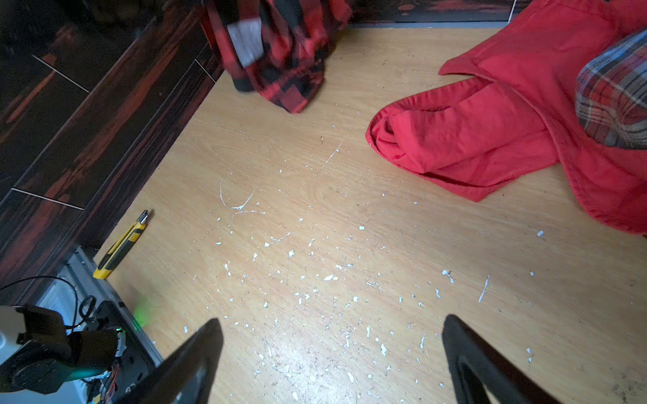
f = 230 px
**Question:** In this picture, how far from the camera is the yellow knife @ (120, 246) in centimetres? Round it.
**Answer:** 48

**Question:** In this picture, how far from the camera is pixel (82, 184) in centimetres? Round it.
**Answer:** 53

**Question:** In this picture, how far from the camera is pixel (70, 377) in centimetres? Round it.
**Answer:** 32

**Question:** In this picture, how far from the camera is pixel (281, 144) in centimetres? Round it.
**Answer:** 44

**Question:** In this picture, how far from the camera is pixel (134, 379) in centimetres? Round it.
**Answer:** 35

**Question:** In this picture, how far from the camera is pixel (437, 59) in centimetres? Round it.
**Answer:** 39

